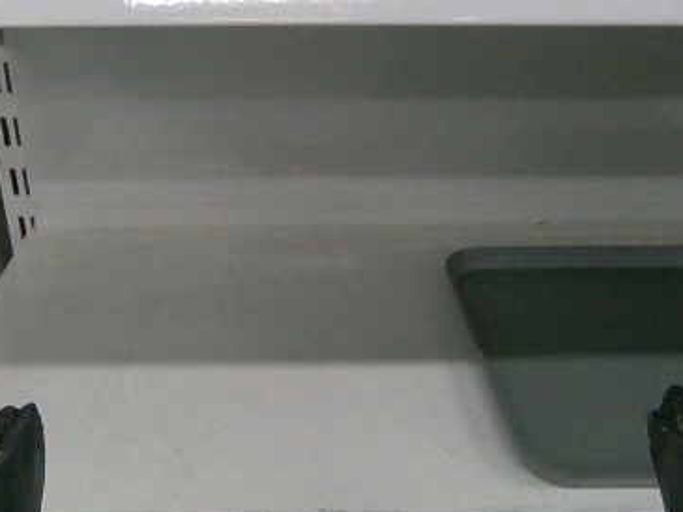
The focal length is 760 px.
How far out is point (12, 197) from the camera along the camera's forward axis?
65.7 cm

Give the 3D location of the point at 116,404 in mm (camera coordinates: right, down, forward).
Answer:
(-144, 96, 474)

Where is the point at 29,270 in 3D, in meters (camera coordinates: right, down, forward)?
(-0.259, 0.012, 0.610)

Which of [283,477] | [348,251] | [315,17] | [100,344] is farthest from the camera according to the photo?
[348,251]

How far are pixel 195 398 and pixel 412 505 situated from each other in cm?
15.6

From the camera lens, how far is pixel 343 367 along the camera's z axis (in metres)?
0.519

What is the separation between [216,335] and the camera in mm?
545

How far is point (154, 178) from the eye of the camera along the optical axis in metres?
0.669

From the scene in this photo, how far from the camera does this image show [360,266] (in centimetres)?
64.3

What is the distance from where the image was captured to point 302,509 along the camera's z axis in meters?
0.409

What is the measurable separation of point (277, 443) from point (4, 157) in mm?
374

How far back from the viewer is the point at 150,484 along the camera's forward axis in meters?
0.417

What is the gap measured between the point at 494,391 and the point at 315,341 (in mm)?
129

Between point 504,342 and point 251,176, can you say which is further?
point 251,176

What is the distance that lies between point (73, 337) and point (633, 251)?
1.493ft

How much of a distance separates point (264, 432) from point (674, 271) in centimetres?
38.0

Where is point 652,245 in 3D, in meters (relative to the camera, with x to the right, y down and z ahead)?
(0.258, -0.008, 0.657)

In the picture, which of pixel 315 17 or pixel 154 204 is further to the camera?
pixel 154 204

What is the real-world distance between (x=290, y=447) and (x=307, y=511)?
5.0cm

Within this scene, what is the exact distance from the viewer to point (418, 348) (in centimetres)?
54.1

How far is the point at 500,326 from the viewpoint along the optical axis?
22.13 inches

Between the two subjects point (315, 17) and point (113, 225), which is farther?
point (113, 225)

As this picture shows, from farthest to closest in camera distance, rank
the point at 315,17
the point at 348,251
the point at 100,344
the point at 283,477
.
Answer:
the point at 348,251 → the point at 100,344 → the point at 283,477 → the point at 315,17
